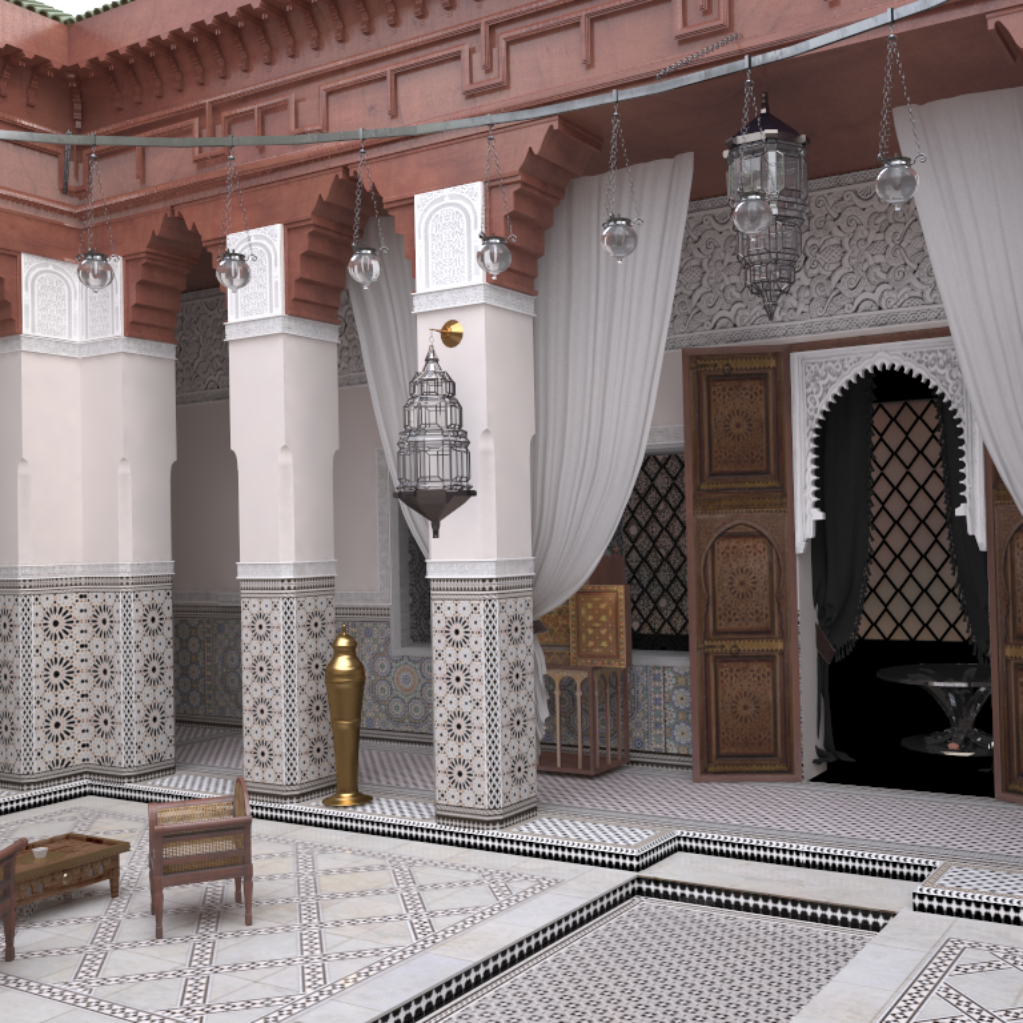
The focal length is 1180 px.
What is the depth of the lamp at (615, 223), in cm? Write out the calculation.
Edge pixels: (617, 102), (603, 247)
Actual size ≈ 31.4 cm
Size in the image = sqrt((617 - 603)^2 + (247 - 102)^2) = 146 px
Distance = focal length * actual size / size in the image = 1180 * 31.4 / 146 = 253.8 cm
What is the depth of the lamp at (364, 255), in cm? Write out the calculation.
Edge pixels: (362, 129), (349, 275)
Actual size ≈ 34.0 cm
Size in the image = sqrt((362 - 349)^2 + (275 - 129)^2) = 147 px
Distance = focal length * actual size / size in the image = 1180 * 34.0 / 147 = 272.9 cm
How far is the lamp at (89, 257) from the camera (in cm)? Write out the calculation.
Edge pixels: (95, 145), (89, 289)
Actual size ≈ 33.4 cm
Size in the image = sqrt((95 - 89)^2 + (289 - 145)^2) = 144 px
Distance = focal length * actual size / size in the image = 1180 * 33.4 / 144 = 273.7 cm
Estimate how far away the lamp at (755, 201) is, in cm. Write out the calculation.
Edge pixels: (748, 55), (747, 234)
Actual size ≈ 36.0 cm
Size in the image = sqrt((748 - 747)^2 + (234 - 55)^2) = 179 px
Distance = focal length * actual size / size in the image = 1180 * 36.0 / 179 = 237.3 cm
